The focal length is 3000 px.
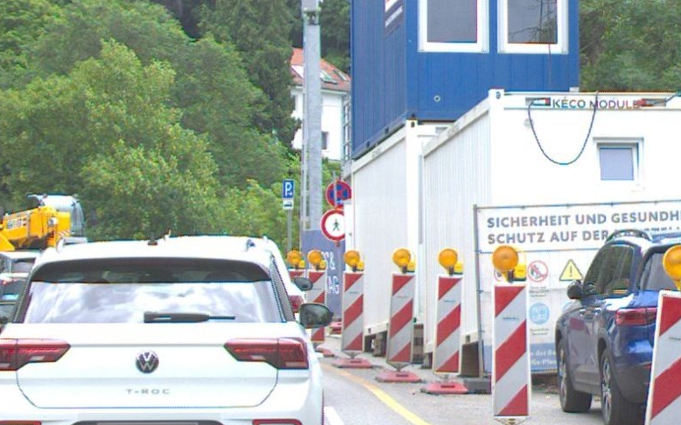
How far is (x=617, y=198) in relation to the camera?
112ft

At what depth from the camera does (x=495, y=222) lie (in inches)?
1407

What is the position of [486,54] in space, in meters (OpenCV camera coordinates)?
(2.02, -2.18, 41.65)

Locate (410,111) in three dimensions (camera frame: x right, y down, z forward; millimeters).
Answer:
(1015, -1479, 44040)

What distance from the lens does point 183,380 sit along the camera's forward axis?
14.4 m

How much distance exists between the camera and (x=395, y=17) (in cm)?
4558

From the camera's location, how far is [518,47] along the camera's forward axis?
137ft

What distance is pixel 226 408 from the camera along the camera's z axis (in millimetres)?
14463

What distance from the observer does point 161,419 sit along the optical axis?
1430 cm

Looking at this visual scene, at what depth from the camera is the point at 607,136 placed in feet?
112

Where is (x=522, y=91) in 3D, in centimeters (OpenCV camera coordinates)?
(206, -137, 3407)

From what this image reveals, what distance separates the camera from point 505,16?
41744 mm
